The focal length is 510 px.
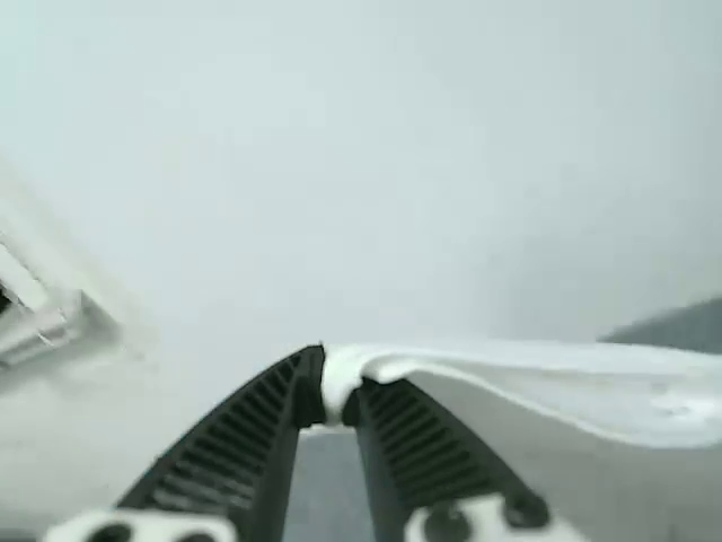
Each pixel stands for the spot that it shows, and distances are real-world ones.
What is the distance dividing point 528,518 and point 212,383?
56.3 cm

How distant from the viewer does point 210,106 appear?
0.433m

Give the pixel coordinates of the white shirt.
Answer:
(542, 385)

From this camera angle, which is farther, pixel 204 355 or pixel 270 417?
pixel 204 355

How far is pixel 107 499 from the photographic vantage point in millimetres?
697

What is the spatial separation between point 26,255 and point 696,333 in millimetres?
668

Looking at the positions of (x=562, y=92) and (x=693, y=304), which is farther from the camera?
(x=693, y=304)

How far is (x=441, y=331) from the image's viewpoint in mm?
558

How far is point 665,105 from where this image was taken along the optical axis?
0.447 metres

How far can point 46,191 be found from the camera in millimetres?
470

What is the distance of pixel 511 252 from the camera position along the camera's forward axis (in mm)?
511

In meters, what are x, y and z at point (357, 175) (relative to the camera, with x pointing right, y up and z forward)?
(-0.002, 0.089, 0.469)

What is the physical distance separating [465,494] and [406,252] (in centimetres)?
43.3

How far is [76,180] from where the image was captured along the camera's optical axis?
46.5 centimetres

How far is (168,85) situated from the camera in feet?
1.385

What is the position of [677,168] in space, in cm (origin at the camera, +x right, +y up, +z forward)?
(29.4, 9.5, 47.3)

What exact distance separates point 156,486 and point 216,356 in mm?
510

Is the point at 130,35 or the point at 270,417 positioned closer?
the point at 270,417
